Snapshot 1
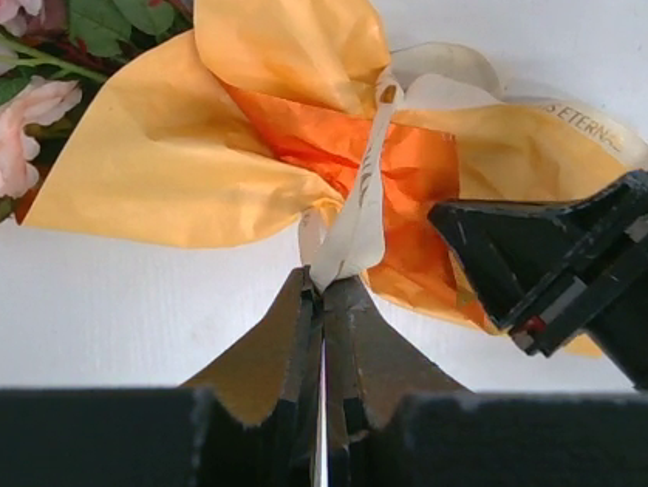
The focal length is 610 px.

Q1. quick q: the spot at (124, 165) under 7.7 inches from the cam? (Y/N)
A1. N

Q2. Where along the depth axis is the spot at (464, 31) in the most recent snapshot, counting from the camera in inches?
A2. 16.2 inches

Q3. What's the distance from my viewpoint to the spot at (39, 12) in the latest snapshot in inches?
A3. 12.6 inches

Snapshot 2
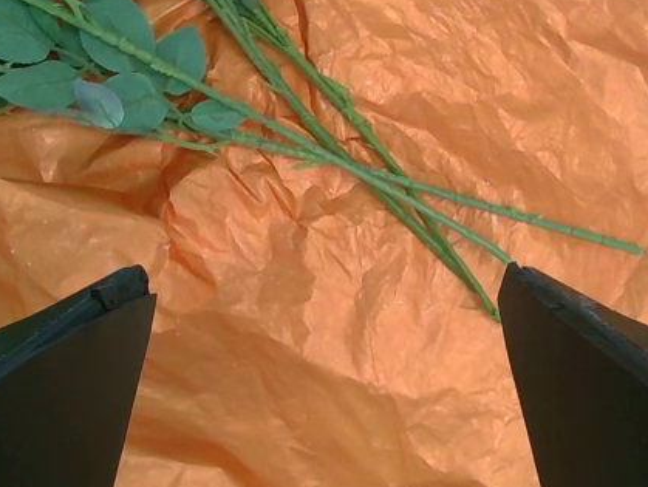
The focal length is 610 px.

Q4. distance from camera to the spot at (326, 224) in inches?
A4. 13.4 inches

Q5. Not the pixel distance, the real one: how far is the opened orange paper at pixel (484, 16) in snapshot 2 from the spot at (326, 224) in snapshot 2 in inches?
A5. 6.1 inches

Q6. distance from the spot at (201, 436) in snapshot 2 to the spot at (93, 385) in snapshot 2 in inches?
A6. 7.6 inches

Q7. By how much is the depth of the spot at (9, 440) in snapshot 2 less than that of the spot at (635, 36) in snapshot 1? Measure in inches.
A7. 13.6 inches

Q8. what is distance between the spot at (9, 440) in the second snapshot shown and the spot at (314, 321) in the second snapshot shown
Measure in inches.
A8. 10.3 inches

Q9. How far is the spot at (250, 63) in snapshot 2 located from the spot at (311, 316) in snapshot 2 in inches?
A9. 5.6 inches

